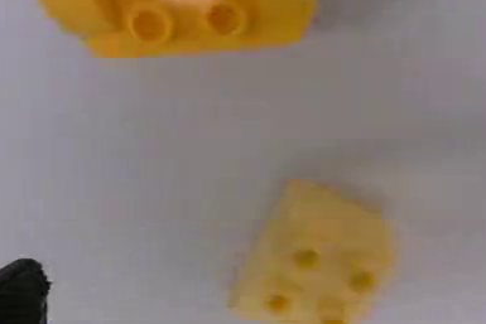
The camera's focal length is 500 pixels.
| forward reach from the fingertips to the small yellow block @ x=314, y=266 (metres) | 0.029 |
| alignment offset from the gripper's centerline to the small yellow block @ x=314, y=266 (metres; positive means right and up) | [0.008, -0.024] |
